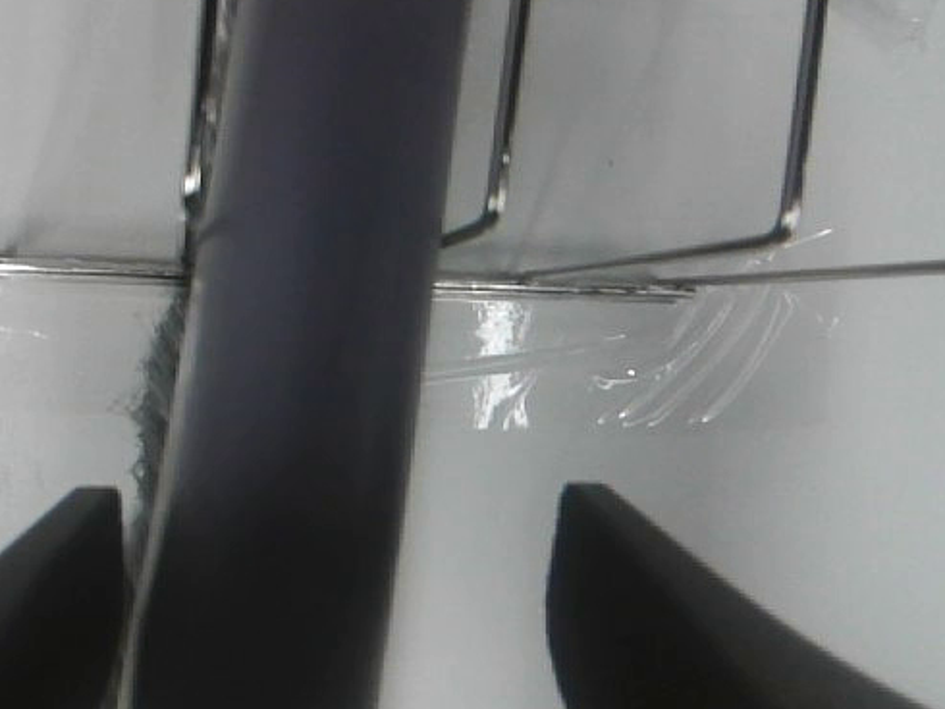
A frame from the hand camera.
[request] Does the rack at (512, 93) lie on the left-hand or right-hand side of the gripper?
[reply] Looks like right.
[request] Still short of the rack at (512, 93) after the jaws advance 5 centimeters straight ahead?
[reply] Yep
